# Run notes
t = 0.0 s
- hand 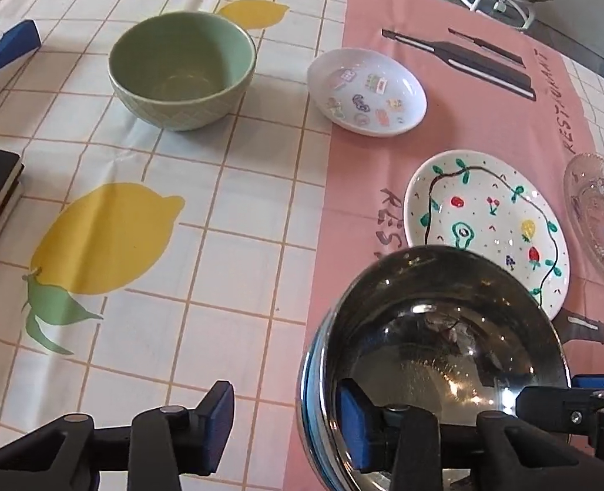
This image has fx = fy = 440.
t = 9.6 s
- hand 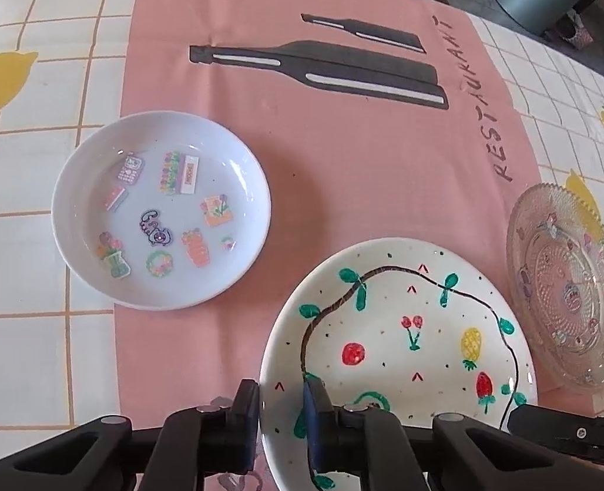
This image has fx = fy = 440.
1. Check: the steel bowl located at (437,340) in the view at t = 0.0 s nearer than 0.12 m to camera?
no
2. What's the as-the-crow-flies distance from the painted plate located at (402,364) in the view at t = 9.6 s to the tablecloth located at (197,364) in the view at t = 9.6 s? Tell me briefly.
They're about 0.091 m apart.
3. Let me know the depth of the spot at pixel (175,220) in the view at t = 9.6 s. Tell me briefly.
0.194 m, roughly.
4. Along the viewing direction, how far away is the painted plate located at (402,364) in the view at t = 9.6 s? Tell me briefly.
Estimated at 0.188 m.
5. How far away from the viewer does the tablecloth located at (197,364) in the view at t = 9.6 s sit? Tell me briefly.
Depth: 0.178 m.
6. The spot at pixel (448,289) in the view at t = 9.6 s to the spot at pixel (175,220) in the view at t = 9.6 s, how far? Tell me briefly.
Around 0.131 m.
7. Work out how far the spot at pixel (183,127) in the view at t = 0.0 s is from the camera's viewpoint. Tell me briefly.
I'd say 0.270 m.
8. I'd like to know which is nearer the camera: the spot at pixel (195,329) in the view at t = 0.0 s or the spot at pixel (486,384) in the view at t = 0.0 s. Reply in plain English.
The spot at pixel (486,384) in the view at t = 0.0 s.
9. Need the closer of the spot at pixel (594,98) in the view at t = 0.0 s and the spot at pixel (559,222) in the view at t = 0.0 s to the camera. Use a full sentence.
The spot at pixel (559,222) in the view at t = 0.0 s is closer to the camera.
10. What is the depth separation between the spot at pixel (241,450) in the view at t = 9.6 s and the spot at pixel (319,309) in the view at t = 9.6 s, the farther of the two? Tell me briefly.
0.084 m, approximately.
